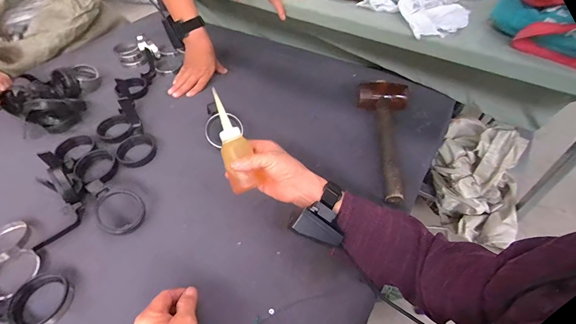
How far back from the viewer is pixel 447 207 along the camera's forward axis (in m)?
0.85

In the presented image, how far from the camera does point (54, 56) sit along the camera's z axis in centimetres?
80.5

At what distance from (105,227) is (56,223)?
0.08 metres

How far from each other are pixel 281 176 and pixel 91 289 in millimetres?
312

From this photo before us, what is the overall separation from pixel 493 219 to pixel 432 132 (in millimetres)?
337

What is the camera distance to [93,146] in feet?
1.94

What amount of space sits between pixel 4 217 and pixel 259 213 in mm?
428

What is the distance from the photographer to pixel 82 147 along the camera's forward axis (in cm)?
58.8

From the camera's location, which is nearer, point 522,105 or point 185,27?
point 522,105

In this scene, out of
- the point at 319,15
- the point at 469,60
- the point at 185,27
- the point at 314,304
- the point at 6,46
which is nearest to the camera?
the point at 314,304

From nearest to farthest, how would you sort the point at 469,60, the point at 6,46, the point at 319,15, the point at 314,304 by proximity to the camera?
the point at 314,304, the point at 469,60, the point at 319,15, the point at 6,46

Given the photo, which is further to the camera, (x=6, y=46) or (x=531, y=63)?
(x=6, y=46)

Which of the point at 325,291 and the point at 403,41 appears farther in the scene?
the point at 403,41

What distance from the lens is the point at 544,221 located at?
1022 millimetres

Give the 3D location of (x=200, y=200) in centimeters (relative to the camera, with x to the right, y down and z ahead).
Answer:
(-14.8, 6.6, 50.8)

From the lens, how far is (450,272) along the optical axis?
0.35 meters

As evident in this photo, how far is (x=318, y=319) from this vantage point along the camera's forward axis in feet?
1.28

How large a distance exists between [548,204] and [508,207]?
33.3cm

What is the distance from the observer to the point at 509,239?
28.95 inches

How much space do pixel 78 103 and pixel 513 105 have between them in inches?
34.97

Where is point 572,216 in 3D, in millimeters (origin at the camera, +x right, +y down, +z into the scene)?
(925, 177, 977)

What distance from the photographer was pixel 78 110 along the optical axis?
25.10 inches

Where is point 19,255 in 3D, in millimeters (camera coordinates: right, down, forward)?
(-401, 139, 449)
